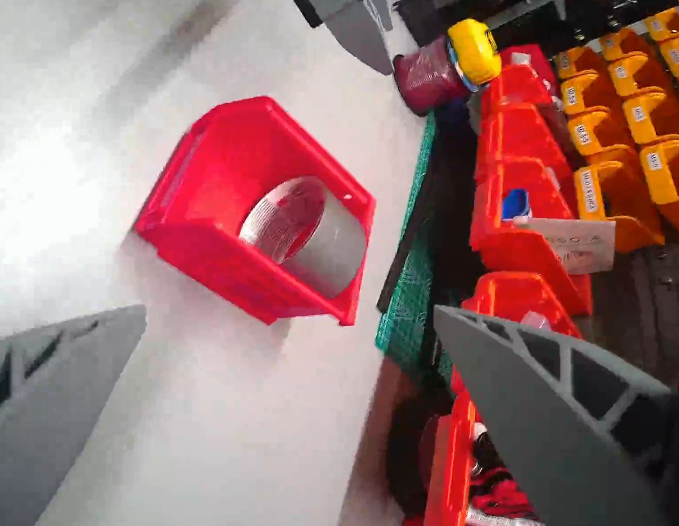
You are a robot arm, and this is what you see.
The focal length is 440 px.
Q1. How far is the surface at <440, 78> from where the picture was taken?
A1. It's about 55.3 centimeters away.

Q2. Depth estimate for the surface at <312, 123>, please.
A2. I'd say 42.2 centimeters.

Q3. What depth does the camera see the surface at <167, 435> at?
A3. Somewhere near 26.0 centimeters.

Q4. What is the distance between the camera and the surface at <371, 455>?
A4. Roughly 40.1 centimeters.

